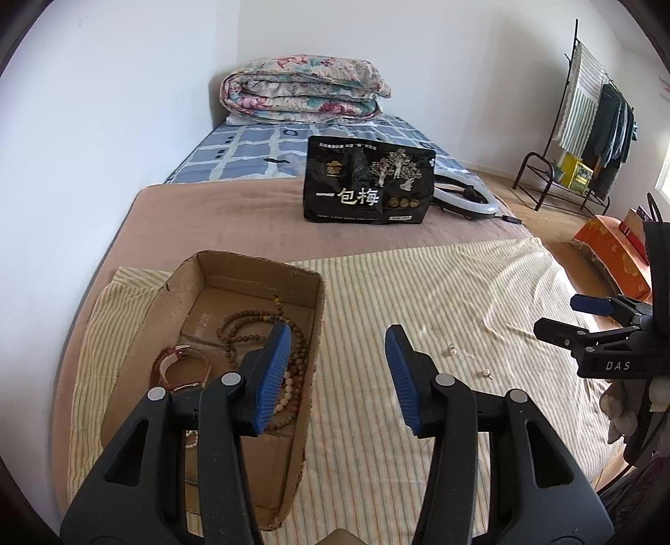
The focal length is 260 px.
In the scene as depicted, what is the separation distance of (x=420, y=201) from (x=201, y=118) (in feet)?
2.864

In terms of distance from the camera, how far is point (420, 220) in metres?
0.487

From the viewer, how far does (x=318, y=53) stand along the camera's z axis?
1.121 metres

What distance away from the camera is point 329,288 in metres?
0.349

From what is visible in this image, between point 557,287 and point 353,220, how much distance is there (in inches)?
18.19

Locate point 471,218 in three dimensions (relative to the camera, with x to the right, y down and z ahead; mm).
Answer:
(314, -107, 535)

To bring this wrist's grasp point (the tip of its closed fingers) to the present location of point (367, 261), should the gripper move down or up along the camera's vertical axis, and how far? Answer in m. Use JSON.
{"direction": "up", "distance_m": 0.039}

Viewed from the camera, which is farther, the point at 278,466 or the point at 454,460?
the point at 278,466

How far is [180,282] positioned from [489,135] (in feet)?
7.152

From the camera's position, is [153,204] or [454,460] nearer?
[454,460]

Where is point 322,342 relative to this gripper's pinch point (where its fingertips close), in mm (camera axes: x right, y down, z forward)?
(-16, 55, 158)

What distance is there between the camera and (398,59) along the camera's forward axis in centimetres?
118.6

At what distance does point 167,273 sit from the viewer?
31.8 cm

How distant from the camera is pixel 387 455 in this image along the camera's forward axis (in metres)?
0.200

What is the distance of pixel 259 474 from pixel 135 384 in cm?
14.6

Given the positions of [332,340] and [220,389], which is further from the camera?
[332,340]

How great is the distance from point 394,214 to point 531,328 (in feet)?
1.053

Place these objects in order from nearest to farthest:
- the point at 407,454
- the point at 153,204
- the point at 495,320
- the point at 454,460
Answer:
the point at 454,460, the point at 407,454, the point at 495,320, the point at 153,204

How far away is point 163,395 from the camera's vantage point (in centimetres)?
6.2

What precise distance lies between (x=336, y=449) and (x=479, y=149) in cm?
215.6

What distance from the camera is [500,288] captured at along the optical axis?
0.378 m

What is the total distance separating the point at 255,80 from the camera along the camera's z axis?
821mm

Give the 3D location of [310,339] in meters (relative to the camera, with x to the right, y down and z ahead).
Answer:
(-0.029, 0.083, 0.279)

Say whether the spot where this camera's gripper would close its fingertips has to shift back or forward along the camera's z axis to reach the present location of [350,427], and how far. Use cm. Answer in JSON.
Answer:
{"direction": "forward", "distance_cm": 9.0}

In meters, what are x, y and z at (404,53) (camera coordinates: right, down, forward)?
(0.421, -1.296, 1.157)

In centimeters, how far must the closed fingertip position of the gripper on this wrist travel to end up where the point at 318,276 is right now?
15.0

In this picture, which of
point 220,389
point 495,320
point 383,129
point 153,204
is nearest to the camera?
point 220,389
